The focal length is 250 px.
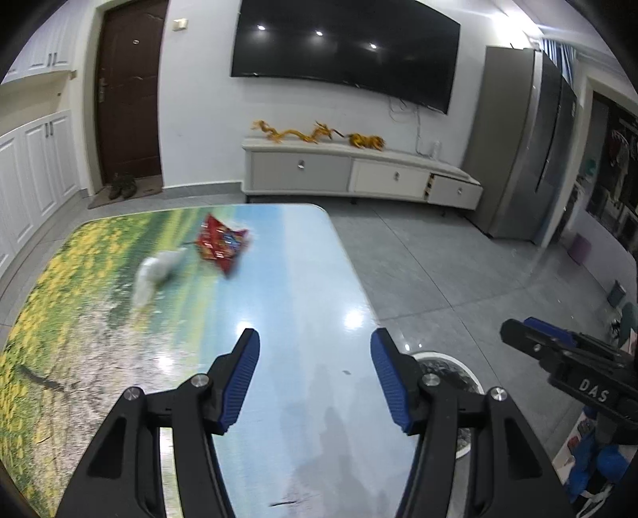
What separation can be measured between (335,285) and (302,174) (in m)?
1.163

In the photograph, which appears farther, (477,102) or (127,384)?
(477,102)

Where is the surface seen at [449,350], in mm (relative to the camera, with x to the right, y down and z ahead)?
(503, 307, 784)

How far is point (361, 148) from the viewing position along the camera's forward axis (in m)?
1.411

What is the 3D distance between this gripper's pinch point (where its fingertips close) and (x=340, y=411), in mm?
112

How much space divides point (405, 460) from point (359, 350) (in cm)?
12.6

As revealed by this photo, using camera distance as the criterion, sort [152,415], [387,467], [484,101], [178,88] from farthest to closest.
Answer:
1. [484,101]
2. [178,88]
3. [387,467]
4. [152,415]

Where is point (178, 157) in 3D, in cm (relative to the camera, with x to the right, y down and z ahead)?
(-92.0, -74.4, 133.8)

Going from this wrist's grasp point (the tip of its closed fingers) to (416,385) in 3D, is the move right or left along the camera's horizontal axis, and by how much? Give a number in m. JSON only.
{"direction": "right", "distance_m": 0.035}

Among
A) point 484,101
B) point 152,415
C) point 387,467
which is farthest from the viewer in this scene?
point 484,101

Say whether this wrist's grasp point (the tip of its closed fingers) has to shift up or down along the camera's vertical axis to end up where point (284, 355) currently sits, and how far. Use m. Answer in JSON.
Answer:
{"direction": "down", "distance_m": 0.051}

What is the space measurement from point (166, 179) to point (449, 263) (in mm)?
1914

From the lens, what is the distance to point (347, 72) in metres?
1.151

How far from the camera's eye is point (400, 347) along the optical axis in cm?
78.7

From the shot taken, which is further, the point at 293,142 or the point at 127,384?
the point at 293,142

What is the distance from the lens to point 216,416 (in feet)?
0.203

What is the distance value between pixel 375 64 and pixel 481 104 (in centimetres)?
107.7

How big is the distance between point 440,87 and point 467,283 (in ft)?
4.664

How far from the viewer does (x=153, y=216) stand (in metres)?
0.404

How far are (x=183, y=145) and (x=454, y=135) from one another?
209.5cm

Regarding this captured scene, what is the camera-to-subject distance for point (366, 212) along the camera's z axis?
158.5 cm

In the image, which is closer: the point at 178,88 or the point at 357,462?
the point at 357,462

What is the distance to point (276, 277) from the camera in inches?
12.44

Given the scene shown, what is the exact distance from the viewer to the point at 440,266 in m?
1.217

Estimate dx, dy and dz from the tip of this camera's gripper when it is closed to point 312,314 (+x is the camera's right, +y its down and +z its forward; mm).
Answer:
(-3, 17, 145)

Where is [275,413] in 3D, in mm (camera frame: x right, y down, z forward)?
(-35, 125, 183)

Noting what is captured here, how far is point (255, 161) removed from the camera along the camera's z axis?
1.214 meters
